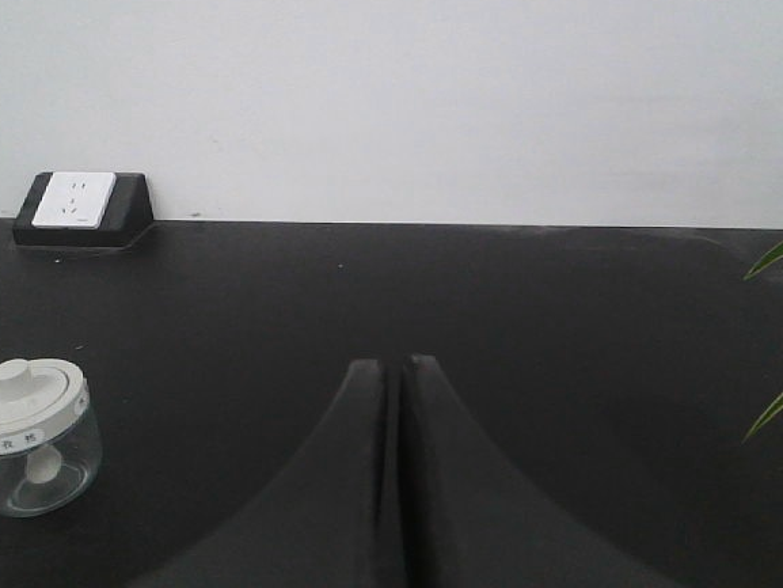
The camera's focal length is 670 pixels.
the socket, width
Give it in cm. A rough figure will do. Format: JSON
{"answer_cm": 9}
How far is the socket from me, looking through this camera, in cm? A rough figure will do. Format: JSON
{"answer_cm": 86}
